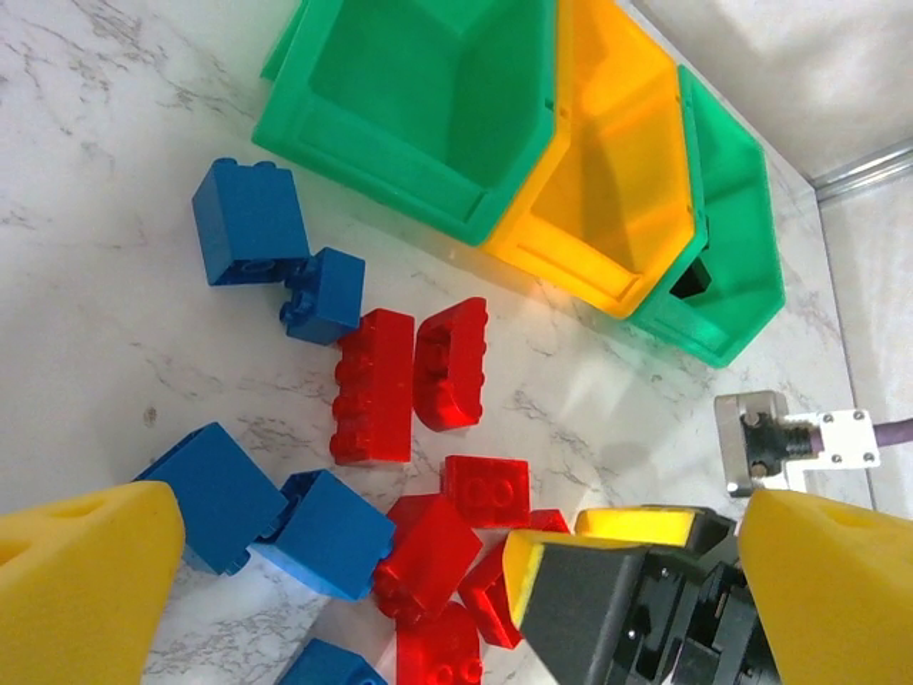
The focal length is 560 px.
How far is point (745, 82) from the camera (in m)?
0.662
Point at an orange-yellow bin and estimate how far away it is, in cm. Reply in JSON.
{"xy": [597, 224], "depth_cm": 38.7}
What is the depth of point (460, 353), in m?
0.260
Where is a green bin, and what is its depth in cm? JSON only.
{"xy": [417, 103], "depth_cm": 32.5}
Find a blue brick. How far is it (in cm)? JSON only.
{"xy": [246, 206], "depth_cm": 21.2}
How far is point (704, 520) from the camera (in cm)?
27.0
